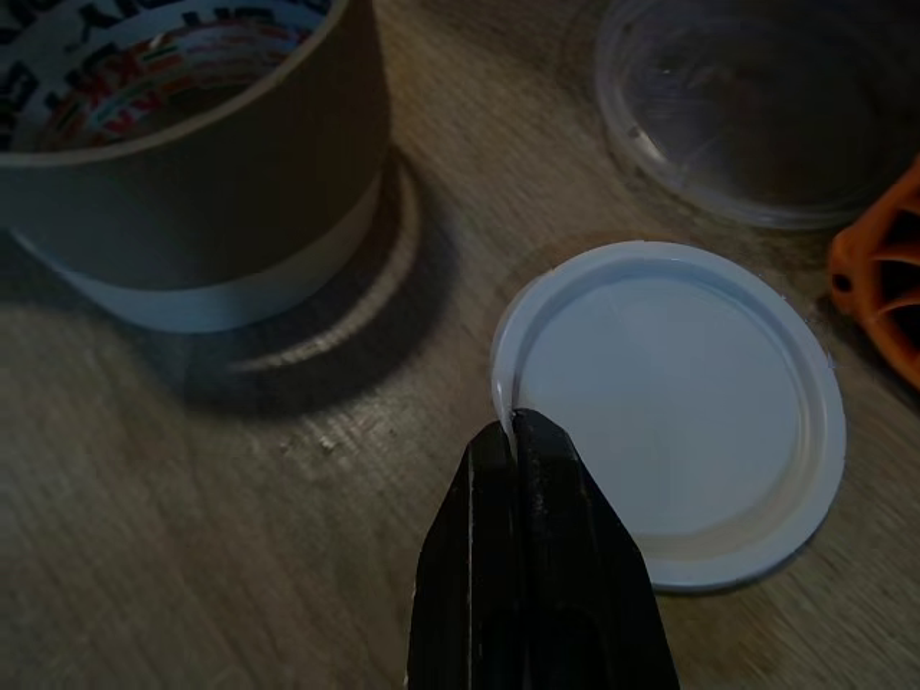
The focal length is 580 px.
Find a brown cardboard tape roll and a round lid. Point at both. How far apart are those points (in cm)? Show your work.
Brown cardboard tape roll: at (209, 201), depth ≈ 9.4 cm
Round lid: at (687, 384), depth ≈ 12.4 cm
Offset across the image ≈ 9.5 cm
Depth offset = 12.4 - 9.4 = 3.0 cm
Total distance = √(offset across the image² + depth offset²) = √(9.5² + 3.0²) = 10.0 cm
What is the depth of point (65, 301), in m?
0.132
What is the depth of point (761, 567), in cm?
11.1
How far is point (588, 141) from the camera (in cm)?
15.2
